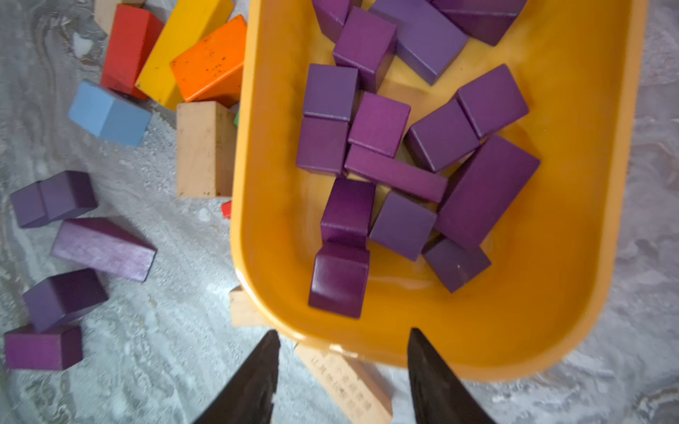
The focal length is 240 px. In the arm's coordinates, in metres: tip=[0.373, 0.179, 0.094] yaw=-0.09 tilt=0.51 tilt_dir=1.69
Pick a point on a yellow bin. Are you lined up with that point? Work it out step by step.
Yellow bin: at (505, 327)
Where the gripper would land: (347, 312)
Offset right in the image ~ 0.079 m
Offset up in the image ~ -0.003 m
Image right, in the arm's axes = (cos(yaw), sin(yaw)) = (cos(-0.09), sin(-0.09)) = (0.996, -0.090)
Image up, in the arm's axes = (-sin(yaw), cos(yaw)) = (0.090, 0.996)
Move = offset right * image right + offset up * image up = 0.079 * (0.996, -0.090) + (-0.003) * (0.090, 0.996) = (0.078, -0.010) m
Target = tip + move = (0.373, 0.179) + (0.078, -0.010) = (0.451, 0.169) m
Distance to move = sqrt(0.078**2 + (-0.010)**2) = 0.079 m
Lined up (within 0.02 m)? 0.079 >= 0.02, so no
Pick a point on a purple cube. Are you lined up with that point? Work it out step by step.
Purple cube: at (489, 181)
Where the gripper would land: (347, 312)
Offset right in the image ~ 0.076 m
Offset up in the image ~ 0.065 m
Image right, in the arm's axes = (cos(yaw), sin(yaw)) = (cos(-0.09), sin(-0.09)) = (0.996, -0.090)
Image up, in the arm's axes = (-sin(yaw), cos(yaw)) = (0.090, 0.996)
Move = offset right * image right + offset up * image up = 0.076 * (0.996, -0.090) + 0.065 * (0.090, 0.996) = (0.082, 0.058) m
Target = tip + move = (0.373, 0.179) + (0.082, 0.058) = (0.455, 0.237) m
Distance to move = sqrt(0.082**2 + 0.058**2) = 0.100 m
Lined up (within 0.02 m)? 0.100 >= 0.02, so no
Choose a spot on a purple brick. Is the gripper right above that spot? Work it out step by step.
Purple brick: at (93, 243)
Where the gripper would land: (347, 312)
Offset right in the image ~ -0.200 m
Offset up in the image ~ 0.026 m
Image right, in the arm's axes = (cos(yaw), sin(yaw)) = (cos(-0.09), sin(-0.09)) = (0.996, -0.090)
Image up, in the arm's axes = (-sin(yaw), cos(yaw)) = (0.090, 0.996)
Move = offset right * image right + offset up * image up = -0.200 * (0.996, -0.090) + 0.026 * (0.090, 0.996) = (-0.197, 0.044) m
Target = tip + move = (0.373, 0.179) + (-0.197, 0.044) = (0.176, 0.223) m
Distance to move = sqrt((-0.197)**2 + 0.044**2) = 0.202 m
Lined up (within 0.02 m)? 0.202 >= 0.02, so no
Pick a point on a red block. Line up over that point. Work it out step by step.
Red block: at (138, 27)
Where the gripper would land: (347, 312)
Offset right in the image ~ -0.163 m
Offset up in the image ~ 0.180 m
Image right, in the arm's axes = (cos(yaw), sin(yaw)) = (cos(-0.09), sin(-0.09)) = (0.996, -0.090)
Image up, in the arm's axes = (-sin(yaw), cos(yaw)) = (0.090, 0.996)
Move = offset right * image right + offset up * image up = -0.163 * (0.996, -0.090) + 0.180 * (0.090, 0.996) = (-0.146, 0.194) m
Target = tip + move = (0.373, 0.179) + (-0.146, 0.194) = (0.227, 0.373) m
Distance to move = sqrt((-0.146)**2 + 0.194**2) = 0.243 m
Lined up before moving (within 0.02 m)? 0.243 >= 0.02, so no
